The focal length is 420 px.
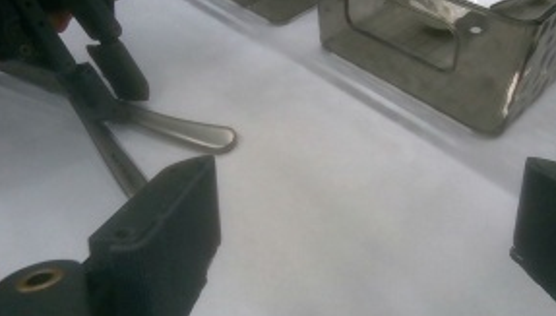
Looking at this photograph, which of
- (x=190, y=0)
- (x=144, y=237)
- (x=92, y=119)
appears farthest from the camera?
(x=190, y=0)

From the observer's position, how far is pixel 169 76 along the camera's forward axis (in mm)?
313

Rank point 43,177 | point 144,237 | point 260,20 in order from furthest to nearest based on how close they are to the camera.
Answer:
point 260,20 → point 43,177 → point 144,237

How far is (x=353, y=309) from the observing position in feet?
0.590

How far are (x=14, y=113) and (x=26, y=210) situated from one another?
0.306ft

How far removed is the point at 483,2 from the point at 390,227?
0.208 meters

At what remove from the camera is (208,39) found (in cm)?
34.1

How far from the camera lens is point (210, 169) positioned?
0.093m

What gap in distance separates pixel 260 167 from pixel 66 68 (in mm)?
119

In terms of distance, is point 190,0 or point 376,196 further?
point 190,0

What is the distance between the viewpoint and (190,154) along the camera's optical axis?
25.7 centimetres

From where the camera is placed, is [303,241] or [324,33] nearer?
[303,241]

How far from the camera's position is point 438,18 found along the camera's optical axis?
211mm

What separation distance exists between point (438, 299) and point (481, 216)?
0.051 meters

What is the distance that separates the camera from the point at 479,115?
227mm

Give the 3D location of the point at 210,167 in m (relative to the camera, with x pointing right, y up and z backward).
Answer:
(-0.014, -0.002, -0.093)

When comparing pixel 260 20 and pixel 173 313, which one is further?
pixel 260 20

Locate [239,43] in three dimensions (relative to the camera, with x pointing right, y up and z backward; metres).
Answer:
(-0.029, 0.089, -0.332)

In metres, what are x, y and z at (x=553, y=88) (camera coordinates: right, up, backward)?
(0.180, 0.046, -0.254)

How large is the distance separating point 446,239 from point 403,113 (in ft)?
0.301

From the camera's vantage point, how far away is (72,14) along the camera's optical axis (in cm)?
25.6

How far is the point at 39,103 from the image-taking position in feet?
1.013

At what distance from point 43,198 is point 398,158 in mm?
198
